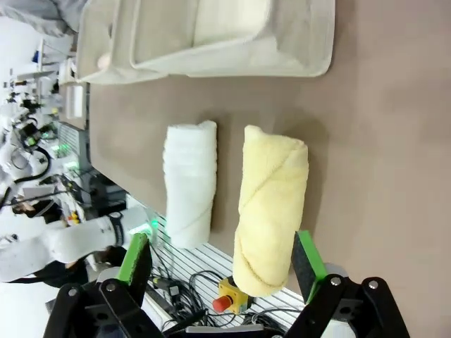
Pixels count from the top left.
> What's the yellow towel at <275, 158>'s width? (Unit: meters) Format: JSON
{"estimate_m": 0.08}
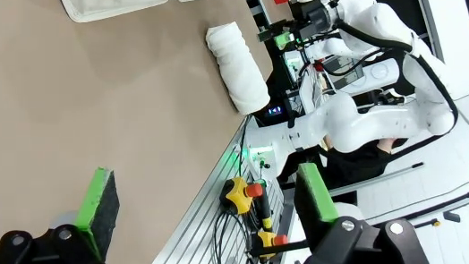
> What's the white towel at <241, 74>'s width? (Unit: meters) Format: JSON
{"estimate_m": 0.08}
